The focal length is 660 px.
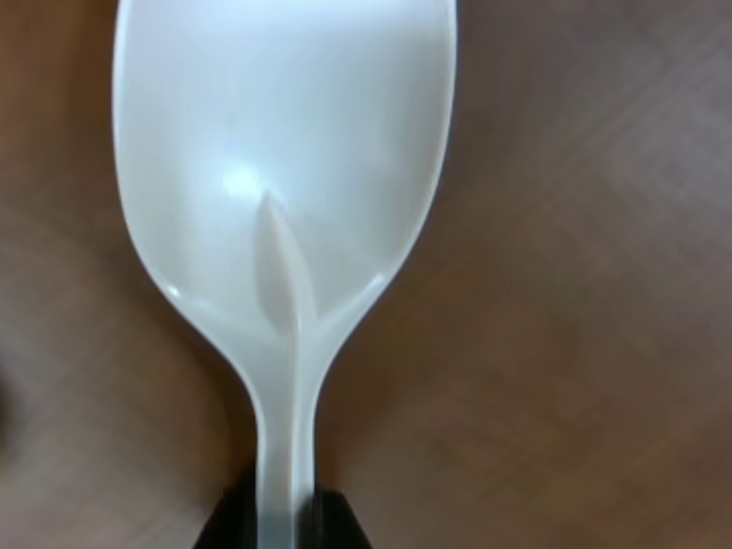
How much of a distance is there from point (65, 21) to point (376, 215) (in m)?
0.042

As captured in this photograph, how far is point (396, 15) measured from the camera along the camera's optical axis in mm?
75

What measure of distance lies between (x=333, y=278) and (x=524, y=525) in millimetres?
53

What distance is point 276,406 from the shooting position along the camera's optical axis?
0.277 ft

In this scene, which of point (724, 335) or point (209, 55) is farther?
point (724, 335)

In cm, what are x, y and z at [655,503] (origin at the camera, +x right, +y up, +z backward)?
(4.5, -3.6, -10.8)

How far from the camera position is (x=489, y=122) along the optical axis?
0.084 meters

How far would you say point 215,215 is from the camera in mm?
77

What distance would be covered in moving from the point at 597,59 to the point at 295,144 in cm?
3.9

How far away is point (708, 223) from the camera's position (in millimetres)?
95

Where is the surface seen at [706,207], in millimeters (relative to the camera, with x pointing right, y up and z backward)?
(45, 9, -94)

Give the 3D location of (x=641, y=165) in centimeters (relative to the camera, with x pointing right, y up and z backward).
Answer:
(3.5, 1.4, -9.0)

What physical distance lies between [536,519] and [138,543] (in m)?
0.060

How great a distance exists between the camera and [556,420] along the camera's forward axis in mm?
100

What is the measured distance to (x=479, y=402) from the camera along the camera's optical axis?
0.096m

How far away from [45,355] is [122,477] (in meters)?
0.021

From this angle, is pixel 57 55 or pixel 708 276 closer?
pixel 57 55

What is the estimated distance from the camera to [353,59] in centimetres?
7.5

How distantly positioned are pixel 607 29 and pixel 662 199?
0.024m

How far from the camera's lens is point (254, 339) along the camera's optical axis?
3.22 inches

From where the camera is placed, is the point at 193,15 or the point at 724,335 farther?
the point at 724,335
